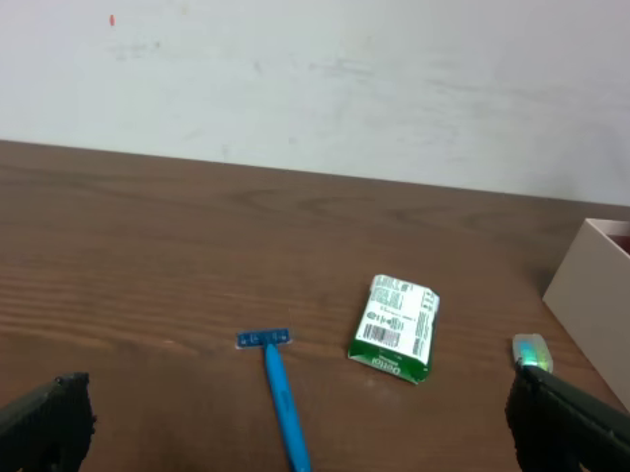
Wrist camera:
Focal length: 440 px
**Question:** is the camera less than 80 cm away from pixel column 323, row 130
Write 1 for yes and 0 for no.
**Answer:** 1

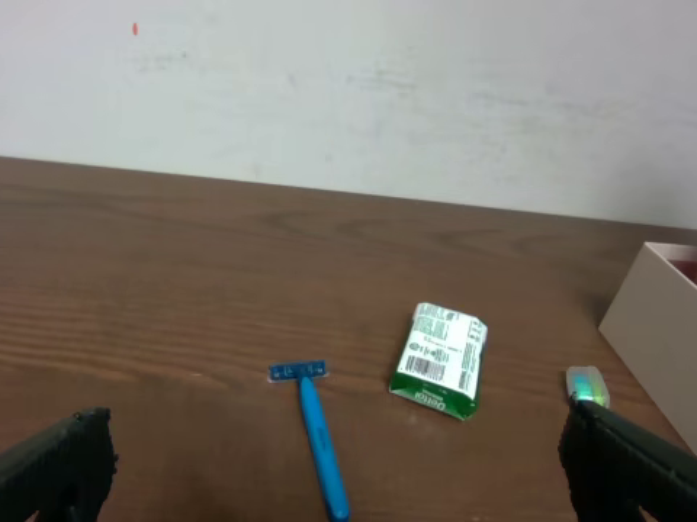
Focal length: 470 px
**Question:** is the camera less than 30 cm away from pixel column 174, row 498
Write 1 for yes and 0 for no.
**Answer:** 1

